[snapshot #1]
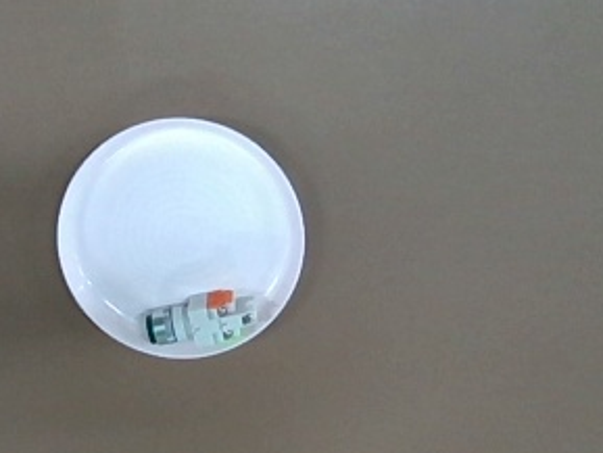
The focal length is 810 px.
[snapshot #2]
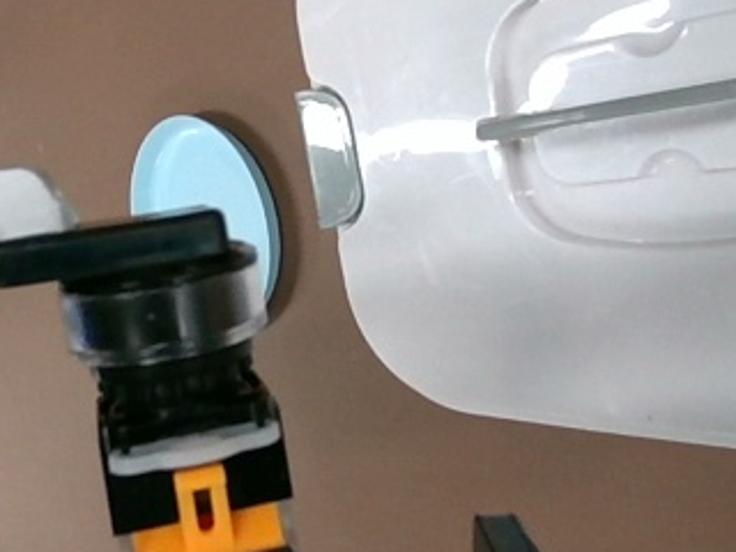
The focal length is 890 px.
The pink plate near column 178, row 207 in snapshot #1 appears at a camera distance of 598 millimeters.
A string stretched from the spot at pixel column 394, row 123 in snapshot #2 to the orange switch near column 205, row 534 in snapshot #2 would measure 269 millimeters.
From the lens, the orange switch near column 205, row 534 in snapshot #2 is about 131 millimeters away.
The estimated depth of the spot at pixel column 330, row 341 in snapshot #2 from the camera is 656 millimeters.
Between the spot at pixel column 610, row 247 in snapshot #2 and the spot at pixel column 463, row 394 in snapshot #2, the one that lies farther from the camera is the spot at pixel column 463, row 394 in snapshot #2.
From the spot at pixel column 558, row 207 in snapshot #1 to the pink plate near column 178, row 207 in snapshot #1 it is 283 millimeters.
